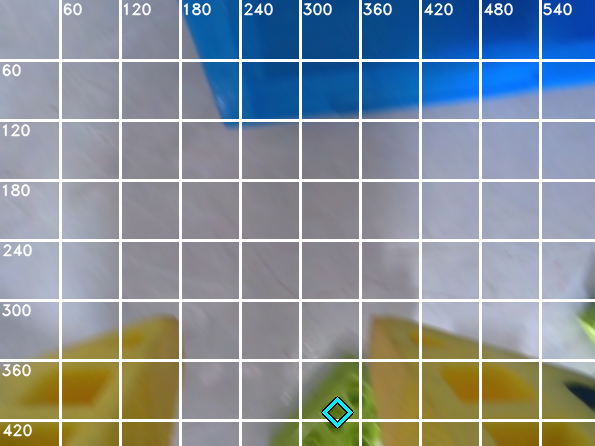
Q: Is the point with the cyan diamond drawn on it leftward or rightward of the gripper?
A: Right.
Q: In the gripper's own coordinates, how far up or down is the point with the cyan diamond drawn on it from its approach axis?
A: 122 millimetres down.
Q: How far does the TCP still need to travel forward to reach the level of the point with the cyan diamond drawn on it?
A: 71 millimetres.
